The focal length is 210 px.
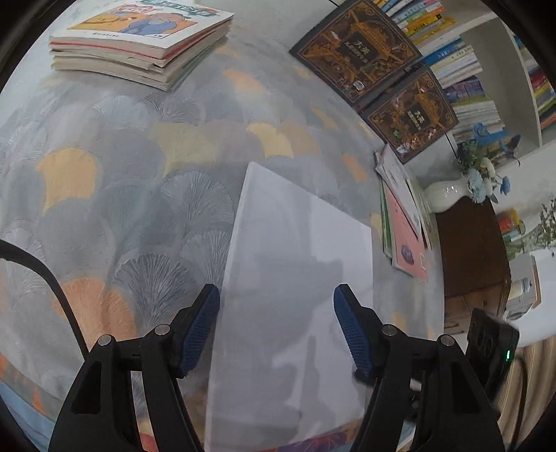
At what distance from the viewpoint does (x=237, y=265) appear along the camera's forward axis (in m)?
0.143

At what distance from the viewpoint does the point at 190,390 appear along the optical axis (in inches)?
3.78

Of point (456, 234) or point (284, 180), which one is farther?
point (456, 234)

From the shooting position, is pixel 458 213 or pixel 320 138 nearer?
pixel 320 138

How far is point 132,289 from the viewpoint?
0.099 meters

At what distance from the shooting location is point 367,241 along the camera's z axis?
245 mm

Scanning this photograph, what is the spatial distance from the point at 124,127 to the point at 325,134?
9.69 inches

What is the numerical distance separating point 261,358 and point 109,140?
18.9 centimetres

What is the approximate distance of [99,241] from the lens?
0.306 ft

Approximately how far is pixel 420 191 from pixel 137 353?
681mm

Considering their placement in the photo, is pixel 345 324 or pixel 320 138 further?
pixel 320 138

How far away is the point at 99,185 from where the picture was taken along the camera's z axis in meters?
0.100

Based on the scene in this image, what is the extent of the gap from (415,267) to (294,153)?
27.2 centimetres

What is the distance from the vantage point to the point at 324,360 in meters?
0.158

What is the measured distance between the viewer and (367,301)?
21.3 centimetres

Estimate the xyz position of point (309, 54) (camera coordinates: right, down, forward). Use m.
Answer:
(0.073, -0.377, 0.332)

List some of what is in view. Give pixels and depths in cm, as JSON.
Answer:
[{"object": "patterned rug", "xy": [146, 194], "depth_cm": 11.9}, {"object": "white book", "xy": [298, 277], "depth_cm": 16.9}]

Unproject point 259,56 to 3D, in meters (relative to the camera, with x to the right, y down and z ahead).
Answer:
(-0.025, -0.284, 0.260)
